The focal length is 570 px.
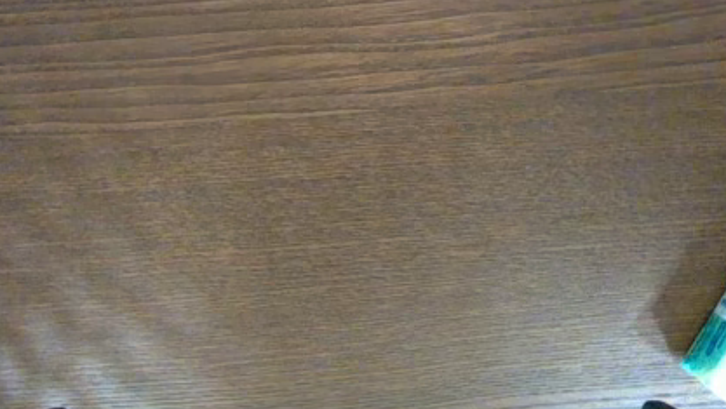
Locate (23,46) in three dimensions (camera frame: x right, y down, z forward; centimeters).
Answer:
(-13.4, -6.2, 22.4)

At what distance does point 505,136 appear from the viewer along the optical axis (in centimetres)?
22.2

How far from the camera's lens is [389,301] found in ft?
0.782

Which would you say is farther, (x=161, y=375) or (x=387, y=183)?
(x=161, y=375)

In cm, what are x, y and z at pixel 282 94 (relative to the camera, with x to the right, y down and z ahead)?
(-3.1, -4.2, 22.3)

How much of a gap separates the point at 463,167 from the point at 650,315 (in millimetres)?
101

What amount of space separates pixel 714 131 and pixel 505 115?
0.263ft

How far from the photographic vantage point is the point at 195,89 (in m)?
0.224

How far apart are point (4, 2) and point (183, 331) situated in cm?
14.9

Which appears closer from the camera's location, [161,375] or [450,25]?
[450,25]

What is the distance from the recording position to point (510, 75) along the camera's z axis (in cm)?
21.8

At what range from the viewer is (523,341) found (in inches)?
9.42

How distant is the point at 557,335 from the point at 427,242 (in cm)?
6.9

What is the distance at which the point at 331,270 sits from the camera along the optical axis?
237 millimetres

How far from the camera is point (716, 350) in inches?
8.49

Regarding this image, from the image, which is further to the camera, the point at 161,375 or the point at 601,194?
the point at 161,375

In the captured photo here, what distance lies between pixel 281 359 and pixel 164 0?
154 millimetres

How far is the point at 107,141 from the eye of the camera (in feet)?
0.756

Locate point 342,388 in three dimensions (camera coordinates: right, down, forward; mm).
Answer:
(-9, 82, 248)

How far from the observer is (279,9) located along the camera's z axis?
0.217 meters

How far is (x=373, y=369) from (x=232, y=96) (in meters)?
0.130
